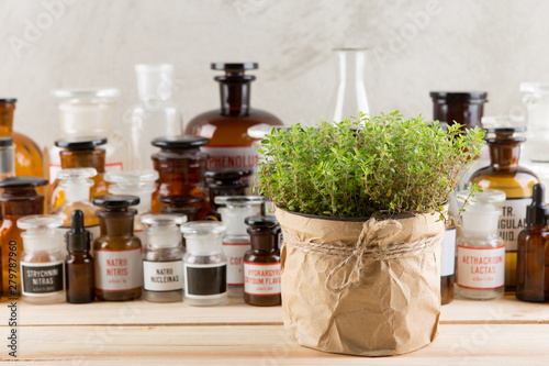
To grasp the small glass jar located at x=481, y=247, what opening width is needed, in mm? Answer: That'd be about 45 millimeters.
How much length does the amber glass bottle located at x=512, y=188 have, in mm? Answer: Probably 158 millimeters.
Now determine: the black bottle cap located at x=459, y=97 or the kraft paper wrapping located at x=374, y=292, which is farther from the camera? Answer: The black bottle cap is the more distant one.
the kraft paper wrapping located at x=374, y=292 how wide
I need it in mm. Answer: About 129 millimeters.
